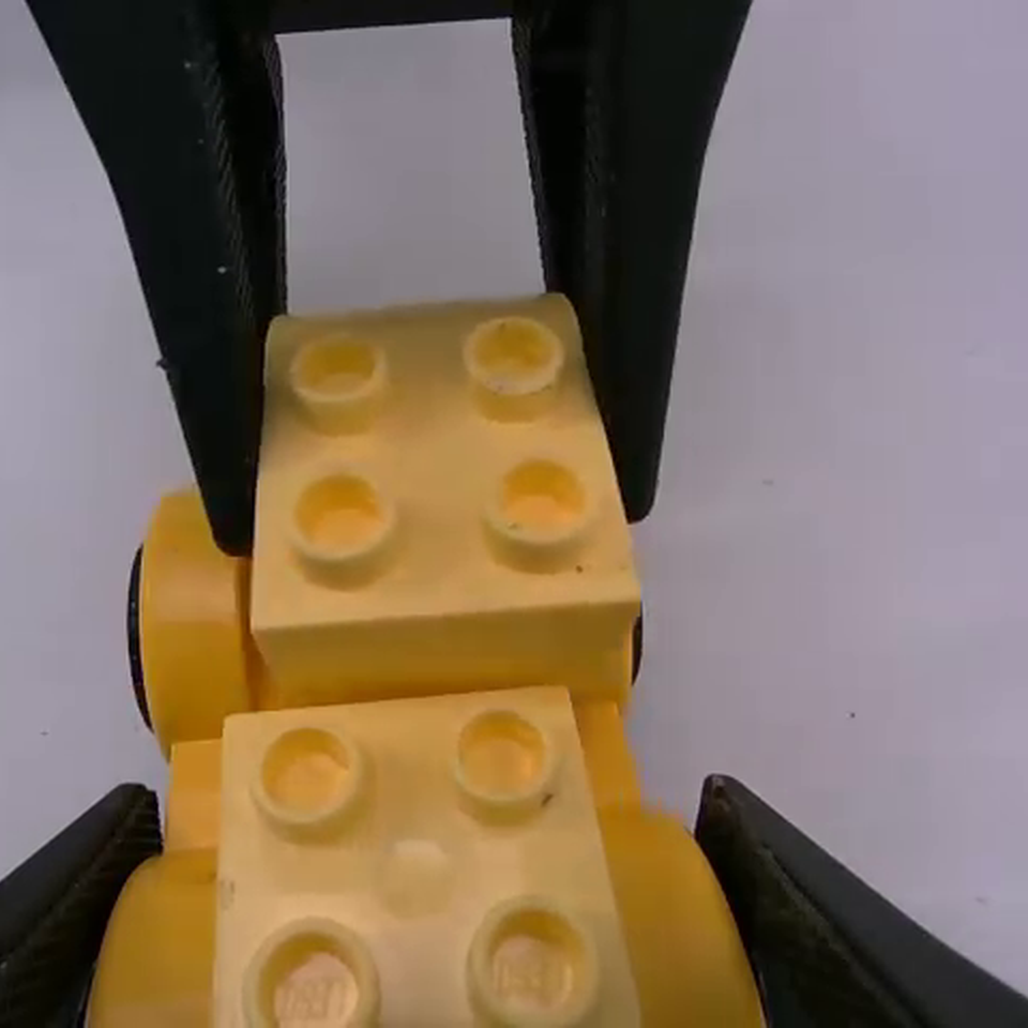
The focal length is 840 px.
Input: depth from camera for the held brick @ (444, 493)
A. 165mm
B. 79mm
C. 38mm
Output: B
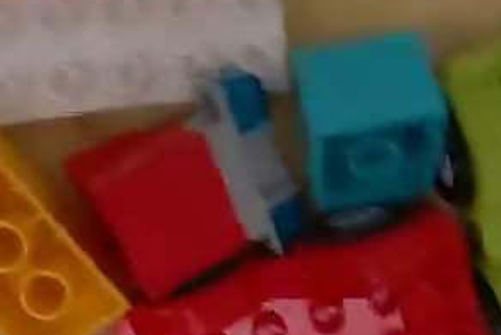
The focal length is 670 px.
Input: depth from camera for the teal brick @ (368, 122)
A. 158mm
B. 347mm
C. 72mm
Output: A
